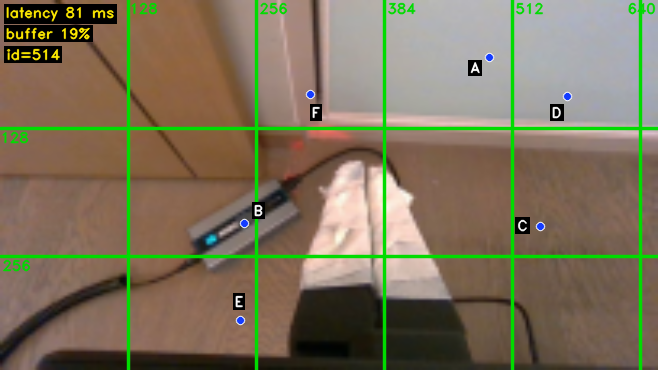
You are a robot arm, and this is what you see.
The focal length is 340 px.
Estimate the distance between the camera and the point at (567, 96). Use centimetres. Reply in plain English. The estimated depth of the point at (567, 96) from the camera is 69.9 centimetres.
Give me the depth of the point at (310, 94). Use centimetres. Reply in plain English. Seen from the camera, the point at (310, 94) lies at a depth of 71.0 centimetres.
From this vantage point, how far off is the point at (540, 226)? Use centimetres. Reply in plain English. From where the picture was taken, the point at (540, 226) is about 75.3 centimetres away.
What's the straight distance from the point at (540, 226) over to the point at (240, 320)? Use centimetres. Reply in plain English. A string stretched from the point at (540, 226) to the point at (240, 320) would measure 68.6 centimetres.
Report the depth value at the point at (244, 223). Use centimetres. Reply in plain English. From where the picture was taken, the point at (244, 223) is about 70.3 centimetres away.
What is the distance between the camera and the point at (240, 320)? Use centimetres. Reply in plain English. From the viewpoint of this photo, the point at (240, 320) is 67.2 centimetres away.
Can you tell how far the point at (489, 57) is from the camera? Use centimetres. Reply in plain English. The distance between the lens and the point at (489, 57) is 61.6 centimetres.
